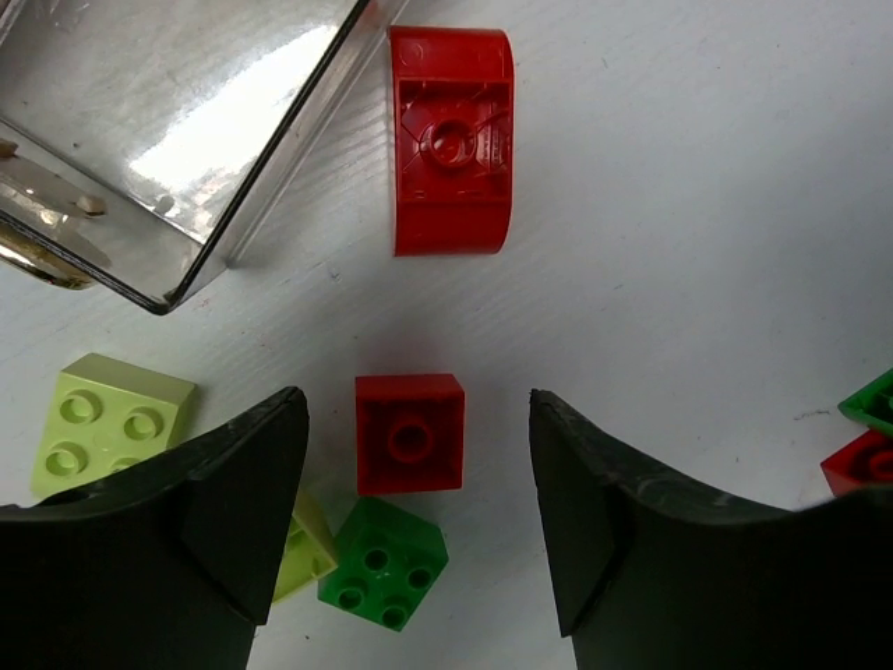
Suppose the camera were aimed squarely at the dark green lego at (869,405). Which way, left or right, should it pan to center the red square plastic brick at (410,418)?
Left

If a cover slid in from the right edge of the image, would the green brick at (392,552) be hidden after or before the dark green lego at (869,405)?
After

If the picture were flipped upside down, would the green brick at (392,552) be above the dark green lego at (869,405)?
Yes

Suppose the image is rotated 180 degrees. Which of the red lego at (454,76) or the green brick at (392,552) would end up nearer the top edge?
The green brick

